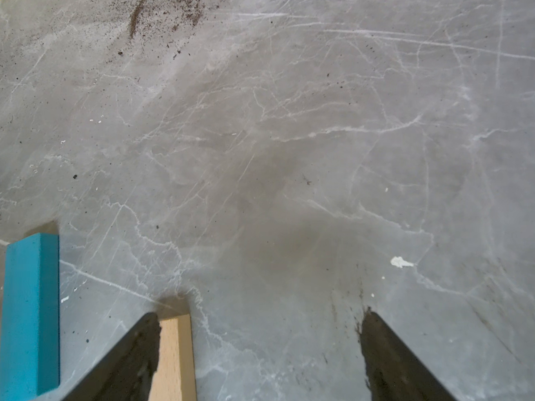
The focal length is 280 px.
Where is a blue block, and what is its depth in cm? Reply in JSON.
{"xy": [29, 362], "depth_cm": 16.5}
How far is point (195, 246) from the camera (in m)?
0.172
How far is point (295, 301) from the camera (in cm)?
14.9
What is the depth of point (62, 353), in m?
0.177
